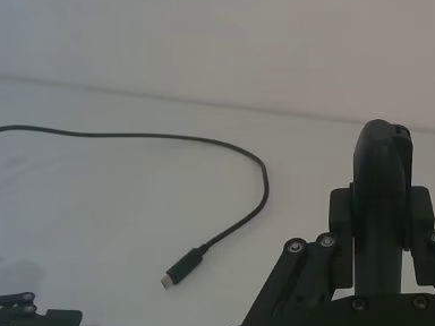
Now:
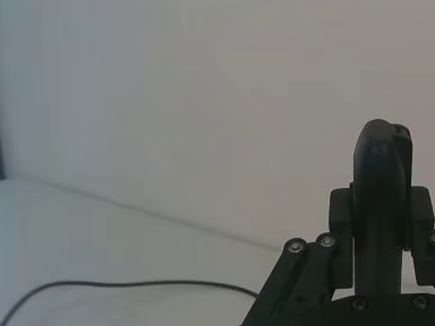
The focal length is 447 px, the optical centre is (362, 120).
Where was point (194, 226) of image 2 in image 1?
[155, 95]
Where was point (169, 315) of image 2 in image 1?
[141, 172]
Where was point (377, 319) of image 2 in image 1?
on the gripper
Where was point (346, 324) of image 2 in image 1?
on the gripper
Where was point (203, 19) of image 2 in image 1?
out of view
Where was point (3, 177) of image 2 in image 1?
out of view
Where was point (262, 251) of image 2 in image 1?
[234, 110]
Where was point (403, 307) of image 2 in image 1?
on the gripper
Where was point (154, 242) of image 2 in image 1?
[112, 113]
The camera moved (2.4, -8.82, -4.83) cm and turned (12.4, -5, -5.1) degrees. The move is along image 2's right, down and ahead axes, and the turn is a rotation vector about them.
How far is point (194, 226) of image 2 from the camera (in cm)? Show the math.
Same point in image 1: (155, 95)
Lens distortion: small
With the camera's turn undone = (155, 95) rotated by (-12.4, 5, 5.1) degrees = (198, 175)
Shift in y = 175 - 226 = -51 px
Pixels from centre = 175 - 120 = 55 px
Depth = (focal length · move down - pixels from centre · move ahead) / shift = (447 · (-8.82) - 55 · (-4.83)) / (-51) = (-3942.54 - (-265.65)) / (-51) = -3676.89 / (-51) = 72.1 cm
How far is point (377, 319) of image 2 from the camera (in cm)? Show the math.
Same point in image 1: it moves with the camera, so can't triangulate
Estimated depth ≈ 11.1 cm
